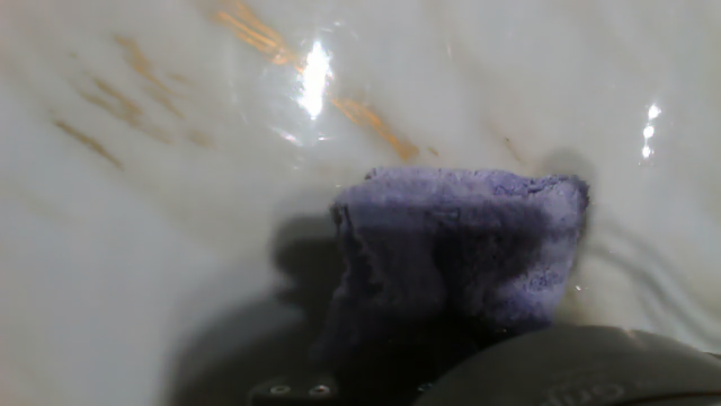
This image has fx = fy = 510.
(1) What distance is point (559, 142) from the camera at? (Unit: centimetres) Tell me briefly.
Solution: The camera is 22.1 centimeters from point (559, 142).
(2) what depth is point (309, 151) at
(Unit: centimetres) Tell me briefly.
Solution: Approximately 20.9 centimeters.
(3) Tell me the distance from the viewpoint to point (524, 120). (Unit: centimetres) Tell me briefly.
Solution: Around 21.9 centimeters.
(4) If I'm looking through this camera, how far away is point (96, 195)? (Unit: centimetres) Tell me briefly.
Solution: Roughly 20.1 centimeters.
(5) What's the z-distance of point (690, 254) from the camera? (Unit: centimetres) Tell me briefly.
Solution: I'd estimate 23.3 centimeters.
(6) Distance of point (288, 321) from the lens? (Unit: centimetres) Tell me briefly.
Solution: The camera is 21.4 centimeters from point (288, 321).
